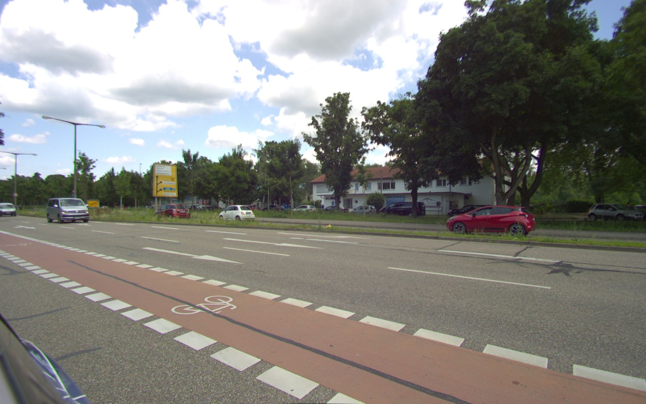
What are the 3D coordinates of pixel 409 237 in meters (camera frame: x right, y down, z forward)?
(3.69, 1.46, 13.57)

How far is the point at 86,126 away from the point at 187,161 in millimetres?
12889

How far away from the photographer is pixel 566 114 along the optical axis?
1979cm

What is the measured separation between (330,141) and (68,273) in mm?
35368

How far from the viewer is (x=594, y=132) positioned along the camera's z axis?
1904cm

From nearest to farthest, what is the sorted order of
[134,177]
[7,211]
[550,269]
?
[550,269] < [7,211] < [134,177]

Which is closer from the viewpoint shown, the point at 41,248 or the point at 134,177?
the point at 41,248

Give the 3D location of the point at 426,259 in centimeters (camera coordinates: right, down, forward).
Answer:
(269, 140, 833)

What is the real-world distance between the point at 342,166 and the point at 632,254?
99.4 ft

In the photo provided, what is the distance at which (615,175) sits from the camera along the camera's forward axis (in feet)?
152

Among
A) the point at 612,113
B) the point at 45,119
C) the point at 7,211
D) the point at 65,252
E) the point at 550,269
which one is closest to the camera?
the point at 550,269

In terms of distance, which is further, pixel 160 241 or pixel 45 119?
pixel 45 119

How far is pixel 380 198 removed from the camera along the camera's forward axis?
163 ft

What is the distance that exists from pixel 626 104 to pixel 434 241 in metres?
16.3

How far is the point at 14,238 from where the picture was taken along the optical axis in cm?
1562

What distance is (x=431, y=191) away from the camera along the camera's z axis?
55.1m

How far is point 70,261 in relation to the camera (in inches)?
344

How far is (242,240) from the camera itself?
13.1m

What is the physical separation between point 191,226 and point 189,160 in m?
29.0

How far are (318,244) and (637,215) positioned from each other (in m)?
30.2

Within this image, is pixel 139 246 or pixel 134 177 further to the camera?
pixel 134 177

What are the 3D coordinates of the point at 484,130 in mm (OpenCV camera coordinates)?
(10781, -4414, 21764)

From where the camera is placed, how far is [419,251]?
31.7 feet
